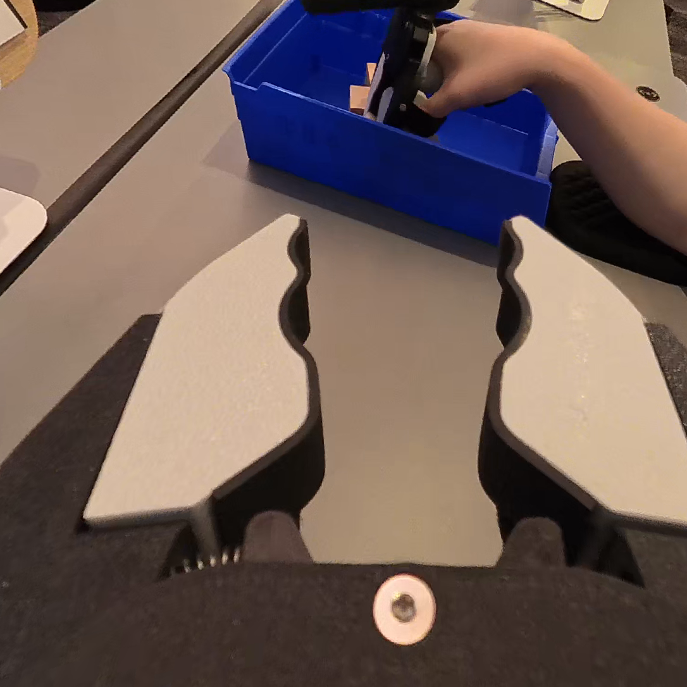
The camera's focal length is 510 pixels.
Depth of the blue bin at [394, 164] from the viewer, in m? 0.411
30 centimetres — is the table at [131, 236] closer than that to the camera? no
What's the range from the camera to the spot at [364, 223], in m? 0.462
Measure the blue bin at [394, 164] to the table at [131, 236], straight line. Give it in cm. 22.4
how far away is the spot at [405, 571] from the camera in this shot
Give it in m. 0.058
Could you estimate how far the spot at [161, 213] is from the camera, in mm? 447
